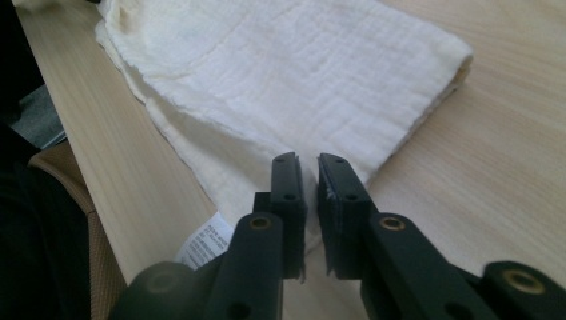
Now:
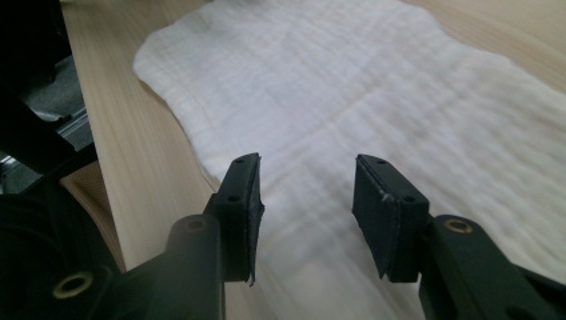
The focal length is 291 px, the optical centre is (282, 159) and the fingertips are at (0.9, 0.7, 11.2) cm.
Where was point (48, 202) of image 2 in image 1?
[19, 175]
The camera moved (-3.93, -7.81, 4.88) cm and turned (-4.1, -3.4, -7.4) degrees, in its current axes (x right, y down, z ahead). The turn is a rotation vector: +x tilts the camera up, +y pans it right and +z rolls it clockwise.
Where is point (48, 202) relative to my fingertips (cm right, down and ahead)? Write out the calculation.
In image 1: (19, 175)
Lens distortion: small
With the camera's turn undone = (19, 175) rotated by (4.1, 3.4, 7.4) degrees = (50, 123)
Disparity in y = 123 − 202 = -79 px
Pixels from centre = 123 − 159 = -36 px
Depth = (focal length × move down − pixels from centre × move ahead) ÷ disparity = (291 × (-7.81) − (-36) × 4.88) ÷ (-79) = (-2272.71 − (-175.68)) ÷ (-79) = -2097.03 ÷ (-79) = 26.5 cm
Right of the camera ≈ -21.5 cm
Down from the camera ≈ 3.9 cm
Offset = (right, down, depth) − fingertips = (-21.5, 3.9, 26.5) − (0.9, 0.7, 11.2) = (-22.4, 3.2, 15.3) cm
Between the fingers? no
